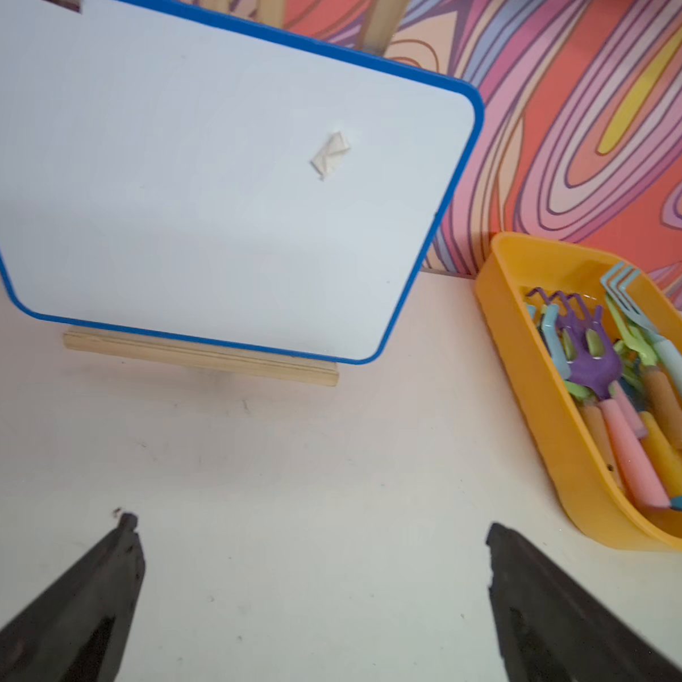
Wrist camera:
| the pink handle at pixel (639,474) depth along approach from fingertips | 8.5 in. |
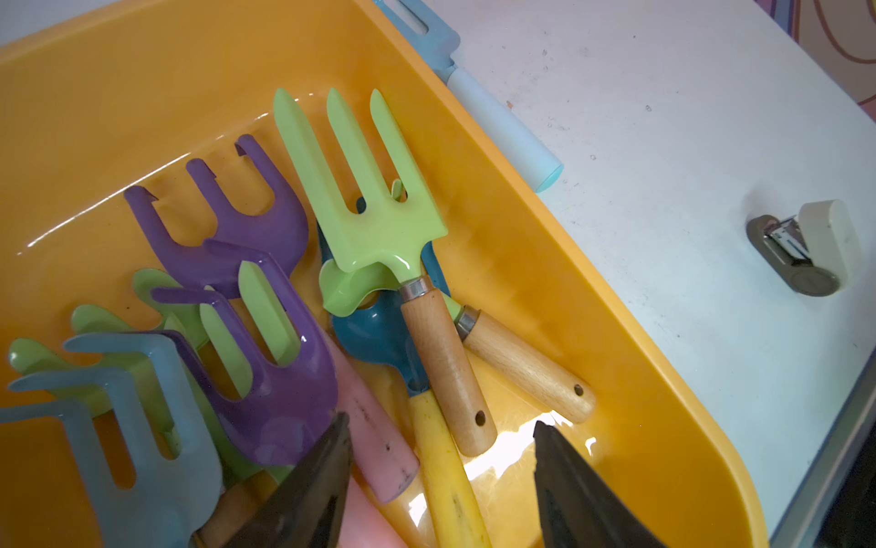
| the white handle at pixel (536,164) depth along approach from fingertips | 6.9 in. |
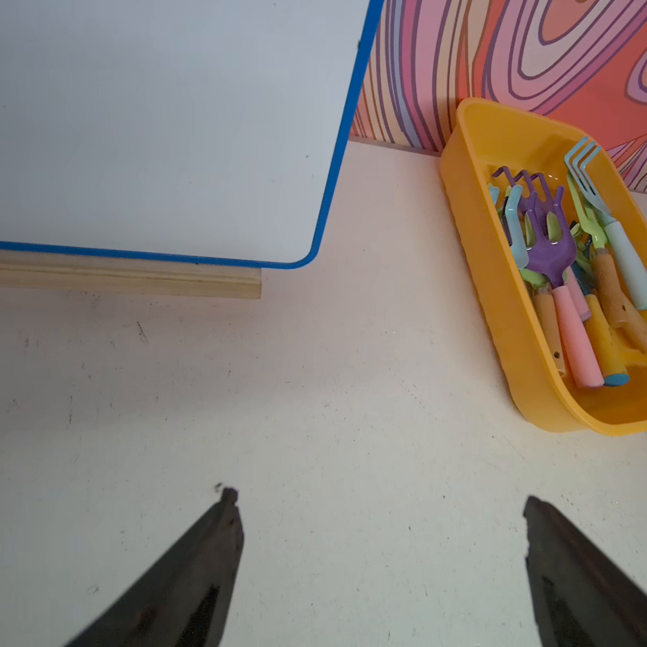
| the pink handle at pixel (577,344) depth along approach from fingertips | 10.2 in. |
